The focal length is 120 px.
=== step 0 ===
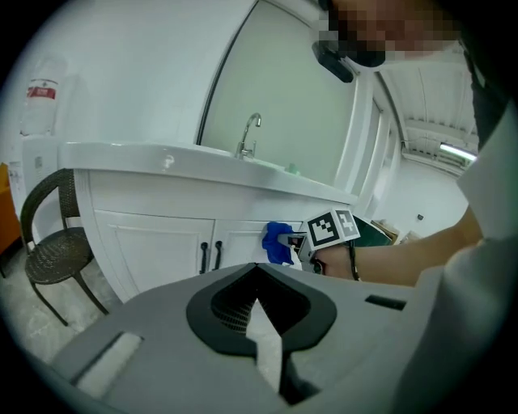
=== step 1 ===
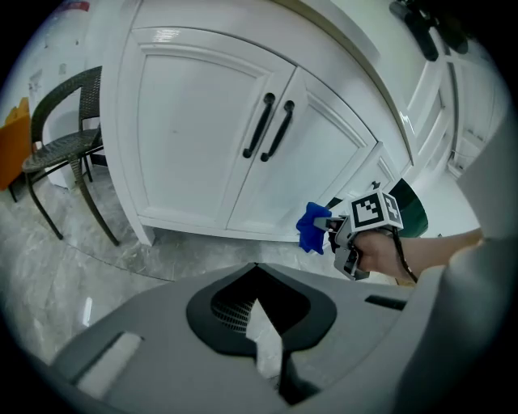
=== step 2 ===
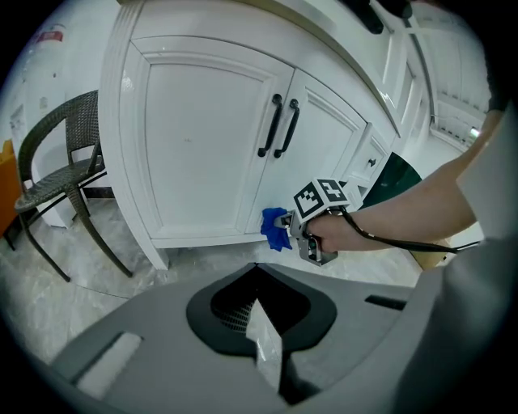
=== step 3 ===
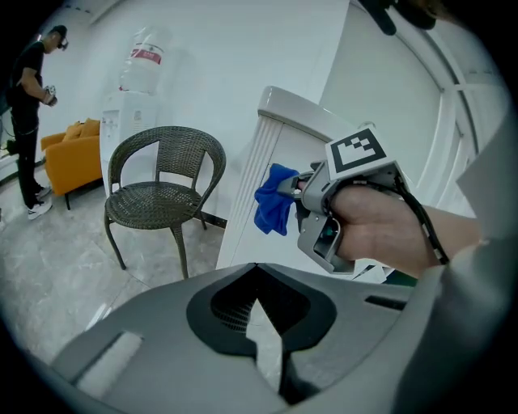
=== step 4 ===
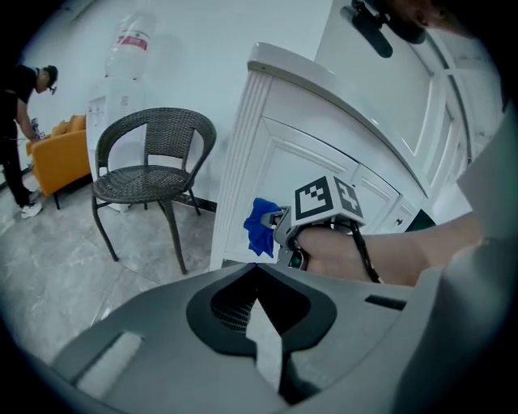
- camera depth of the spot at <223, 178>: 301 mm
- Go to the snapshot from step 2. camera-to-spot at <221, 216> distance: 322 mm
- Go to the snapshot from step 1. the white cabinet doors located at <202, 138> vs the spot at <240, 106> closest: the spot at <240, 106>
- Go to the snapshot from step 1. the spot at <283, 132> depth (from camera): 195 mm
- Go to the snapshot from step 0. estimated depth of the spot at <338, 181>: 1441 mm
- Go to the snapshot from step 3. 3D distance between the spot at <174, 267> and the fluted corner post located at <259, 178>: 699 mm
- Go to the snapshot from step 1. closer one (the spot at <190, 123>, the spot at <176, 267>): the spot at <190, 123>
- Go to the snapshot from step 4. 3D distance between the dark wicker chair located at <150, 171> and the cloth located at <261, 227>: 603 mm
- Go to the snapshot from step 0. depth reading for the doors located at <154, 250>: 242 mm
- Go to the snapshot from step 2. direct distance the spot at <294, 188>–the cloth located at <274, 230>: 138 mm
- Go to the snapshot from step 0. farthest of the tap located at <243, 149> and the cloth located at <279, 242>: the tap
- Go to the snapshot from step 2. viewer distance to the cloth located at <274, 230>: 352 mm
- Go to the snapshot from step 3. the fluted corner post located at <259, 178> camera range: 280 mm
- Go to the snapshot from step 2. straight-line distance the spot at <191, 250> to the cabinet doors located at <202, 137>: 493 mm
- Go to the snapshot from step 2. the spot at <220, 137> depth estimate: 204 mm
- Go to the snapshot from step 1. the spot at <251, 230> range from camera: 431 mm
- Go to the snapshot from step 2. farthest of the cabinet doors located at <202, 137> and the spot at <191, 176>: the spot at <191, 176>
